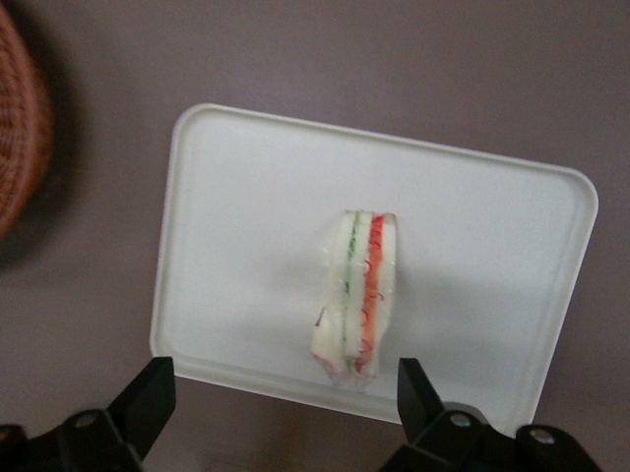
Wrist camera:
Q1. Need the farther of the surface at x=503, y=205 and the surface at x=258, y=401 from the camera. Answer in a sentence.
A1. My answer is the surface at x=258, y=401.

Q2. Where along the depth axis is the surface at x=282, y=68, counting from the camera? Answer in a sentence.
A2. It's 335 mm away.

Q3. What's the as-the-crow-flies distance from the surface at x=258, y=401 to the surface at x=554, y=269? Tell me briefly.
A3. ~309 mm

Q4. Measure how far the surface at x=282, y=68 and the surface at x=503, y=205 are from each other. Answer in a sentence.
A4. They're about 230 mm apart.

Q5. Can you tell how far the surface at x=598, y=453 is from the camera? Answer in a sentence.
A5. The depth is 364 mm.

